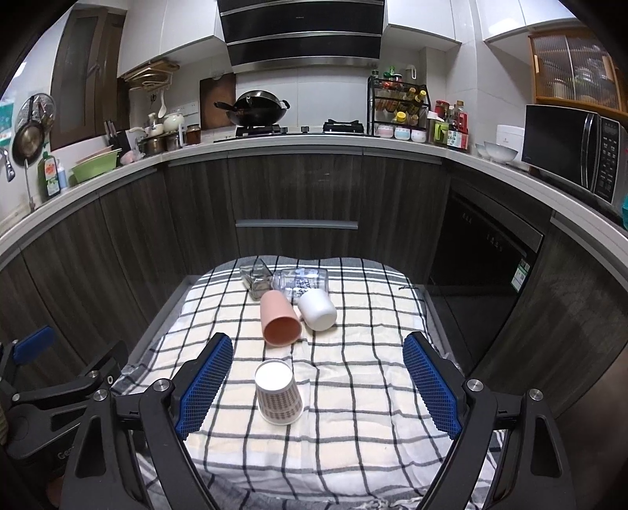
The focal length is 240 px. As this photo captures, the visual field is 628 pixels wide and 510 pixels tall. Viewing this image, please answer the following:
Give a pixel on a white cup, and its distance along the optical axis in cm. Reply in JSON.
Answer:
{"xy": [318, 310], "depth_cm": 45.6}

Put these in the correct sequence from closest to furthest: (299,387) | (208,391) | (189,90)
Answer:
1. (208,391)
2. (299,387)
3. (189,90)

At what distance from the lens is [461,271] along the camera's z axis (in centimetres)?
83.6

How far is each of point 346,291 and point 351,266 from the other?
0.391 ft

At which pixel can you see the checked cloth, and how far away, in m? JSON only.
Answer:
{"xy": [353, 392], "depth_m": 0.361}

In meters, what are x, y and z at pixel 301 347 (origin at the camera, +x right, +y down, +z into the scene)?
(-0.031, 0.149, 0.446)

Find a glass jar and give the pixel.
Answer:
[257, 283]

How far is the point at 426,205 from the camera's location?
1.000 metres

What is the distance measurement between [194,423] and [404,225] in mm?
1132

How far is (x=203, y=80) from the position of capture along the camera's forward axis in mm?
1122

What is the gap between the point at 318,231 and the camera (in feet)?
3.685

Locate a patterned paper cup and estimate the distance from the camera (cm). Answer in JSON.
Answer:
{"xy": [277, 392], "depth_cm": 27.3}

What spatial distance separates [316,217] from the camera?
42.88 inches

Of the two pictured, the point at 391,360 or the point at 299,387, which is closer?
the point at 299,387

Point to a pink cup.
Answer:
(280,323)

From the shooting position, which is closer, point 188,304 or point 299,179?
point 188,304

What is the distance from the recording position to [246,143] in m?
0.895

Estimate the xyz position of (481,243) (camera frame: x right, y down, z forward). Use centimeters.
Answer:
(56.0, -9.2, 68.4)

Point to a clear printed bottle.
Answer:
[300, 283]

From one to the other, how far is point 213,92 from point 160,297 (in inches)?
53.04

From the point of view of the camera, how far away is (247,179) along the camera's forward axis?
1002mm

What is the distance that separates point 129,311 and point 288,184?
0.919 metres

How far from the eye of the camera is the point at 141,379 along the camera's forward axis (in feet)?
1.064
